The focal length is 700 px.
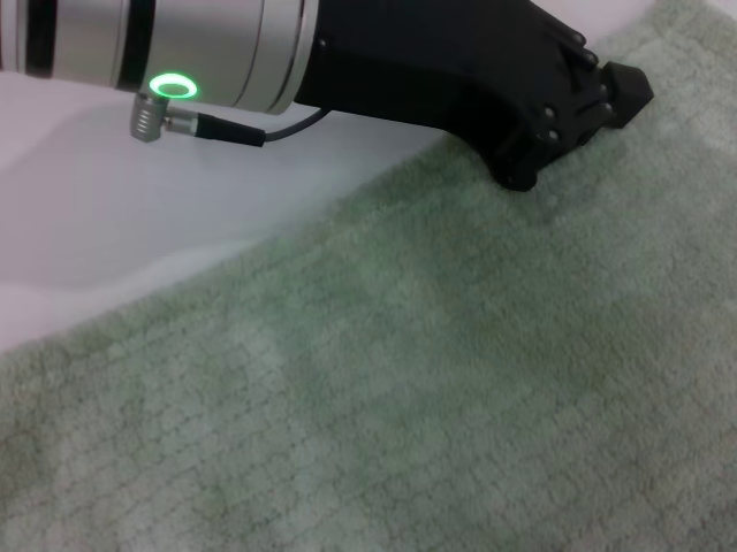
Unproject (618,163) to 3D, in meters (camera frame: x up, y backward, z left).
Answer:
(0.046, -0.281, -0.097)

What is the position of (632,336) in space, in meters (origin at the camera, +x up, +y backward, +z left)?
(-0.021, -0.246, -0.090)

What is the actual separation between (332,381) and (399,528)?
5.4 cm

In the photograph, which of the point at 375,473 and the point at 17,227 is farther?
the point at 17,227

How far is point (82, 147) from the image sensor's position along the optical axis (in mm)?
317

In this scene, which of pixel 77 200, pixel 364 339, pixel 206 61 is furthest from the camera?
pixel 77 200

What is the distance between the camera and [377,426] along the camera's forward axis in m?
0.237

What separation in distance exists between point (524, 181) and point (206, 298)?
0.128 metres

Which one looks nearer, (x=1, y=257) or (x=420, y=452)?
(x=420, y=452)

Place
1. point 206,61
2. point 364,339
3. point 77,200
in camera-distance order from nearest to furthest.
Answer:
point 206,61
point 364,339
point 77,200

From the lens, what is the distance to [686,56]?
304 millimetres

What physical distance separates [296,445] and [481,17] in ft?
0.527

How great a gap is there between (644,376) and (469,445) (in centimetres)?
6.5

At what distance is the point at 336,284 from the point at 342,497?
78 mm

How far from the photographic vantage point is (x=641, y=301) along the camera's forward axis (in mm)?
252

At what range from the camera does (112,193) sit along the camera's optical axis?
30.3 cm

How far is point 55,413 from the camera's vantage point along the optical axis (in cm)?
24.7

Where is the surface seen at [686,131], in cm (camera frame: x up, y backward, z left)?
(6.0, -28.7, -12.6)

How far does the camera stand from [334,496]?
0.227 metres

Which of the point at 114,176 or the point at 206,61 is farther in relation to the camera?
the point at 114,176

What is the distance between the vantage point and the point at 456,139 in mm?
292

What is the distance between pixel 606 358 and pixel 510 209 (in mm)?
69

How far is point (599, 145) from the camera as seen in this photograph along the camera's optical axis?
28.6cm
